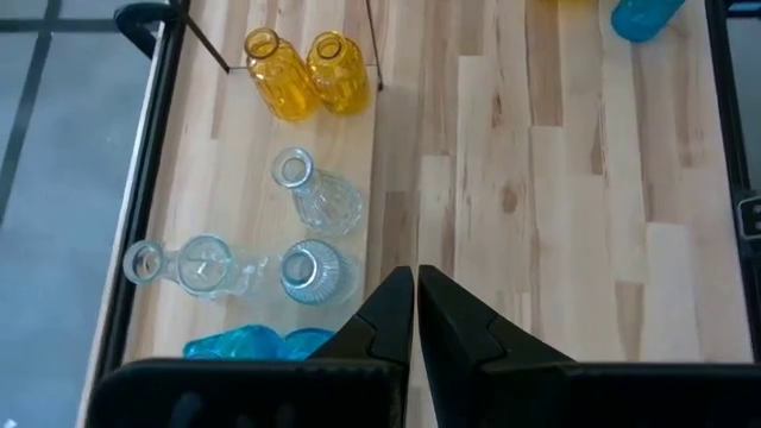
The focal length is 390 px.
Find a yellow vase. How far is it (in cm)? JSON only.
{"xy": [278, 71], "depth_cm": 39.1}
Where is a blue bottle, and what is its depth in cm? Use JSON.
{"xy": [640, 17], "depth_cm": 46.9}
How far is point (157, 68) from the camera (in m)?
0.554
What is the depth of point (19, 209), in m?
1.515
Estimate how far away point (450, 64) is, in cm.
51.8
